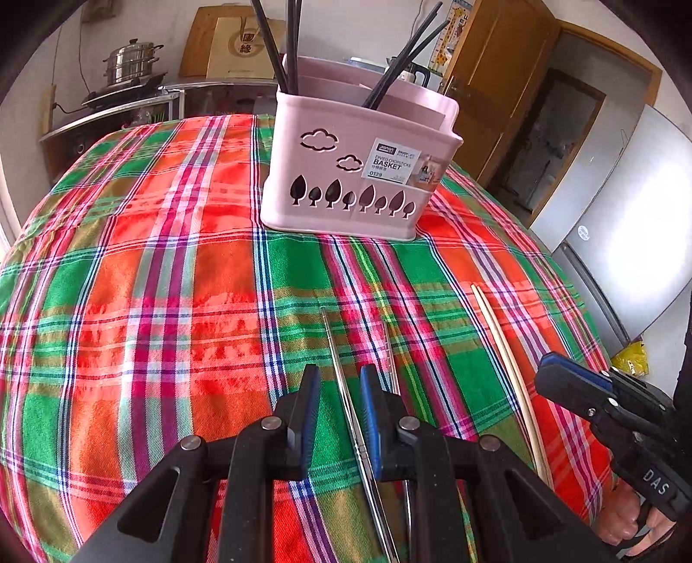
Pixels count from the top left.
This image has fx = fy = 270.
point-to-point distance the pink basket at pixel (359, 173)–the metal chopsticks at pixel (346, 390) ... 15.1 cm
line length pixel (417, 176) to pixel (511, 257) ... 18.9 cm
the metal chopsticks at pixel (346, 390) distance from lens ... 13.9 cm
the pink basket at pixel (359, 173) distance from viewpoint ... 18.3 cm
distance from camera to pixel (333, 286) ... 18.3 cm
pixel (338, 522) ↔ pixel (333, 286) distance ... 14.5 cm
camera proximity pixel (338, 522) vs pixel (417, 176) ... pixel (338, 522)
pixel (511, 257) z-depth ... 28.7 cm
